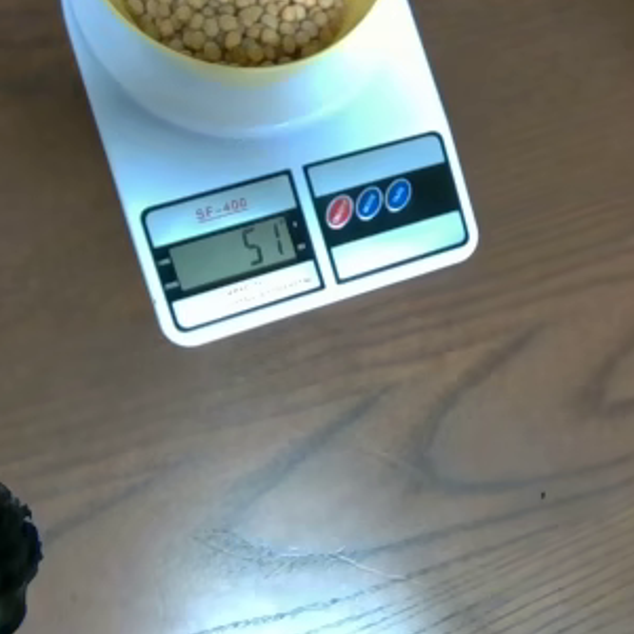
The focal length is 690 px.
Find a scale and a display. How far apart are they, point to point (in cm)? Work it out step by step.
Scale: at (298, 211), depth ≈ 30.7 cm
Display: at (232, 253), depth ≈ 30.2 cm
Offset in the image plane ≈ 3.4 cm
Depth offset = 30.7 - 30.2 = 0.5 cm
Distance = √(offset in the image plane² + depth offset²) = √(3.4² + 0.5²) = 3.4 cm
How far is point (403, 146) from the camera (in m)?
0.318
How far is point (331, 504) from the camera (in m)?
0.317
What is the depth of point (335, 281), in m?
0.312
